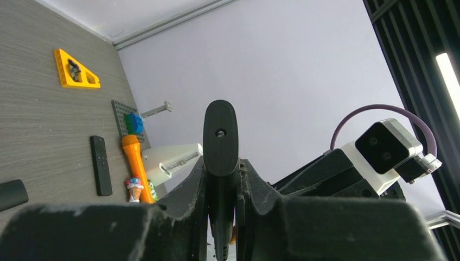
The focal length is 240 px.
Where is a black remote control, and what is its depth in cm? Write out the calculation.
Location: (98, 144)
Edge pixels: (96, 136), (105, 195)
Span in the image = √((105 − 96)² + (195 − 136)²) = 60 px
Physical span ≈ 14.9 cm
Depth = focal length × physical span / span in the image = 240 × 14.9 / 60 = 59.6 cm
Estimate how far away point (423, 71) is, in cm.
220.1
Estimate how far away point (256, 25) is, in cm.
88.3
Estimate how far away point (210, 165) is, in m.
0.093
